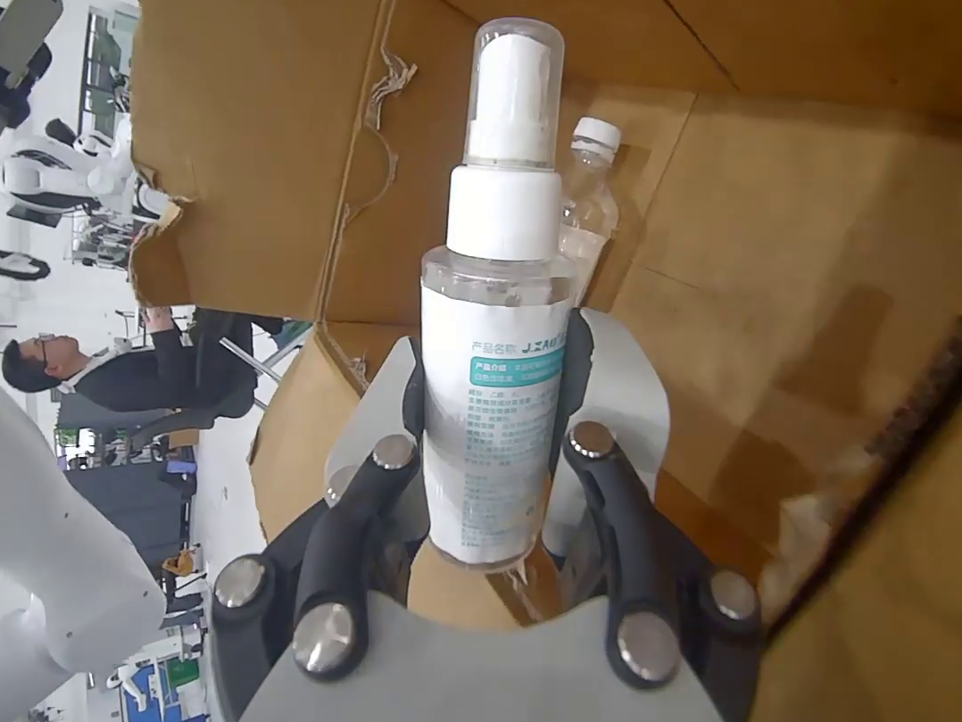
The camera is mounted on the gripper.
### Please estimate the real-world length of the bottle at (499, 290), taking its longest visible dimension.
Roughly 14.3 centimetres

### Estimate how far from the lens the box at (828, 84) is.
Roughly 18.8 centimetres

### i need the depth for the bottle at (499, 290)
Roughly 9.9 centimetres

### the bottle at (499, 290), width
Roughly 3.9 centimetres

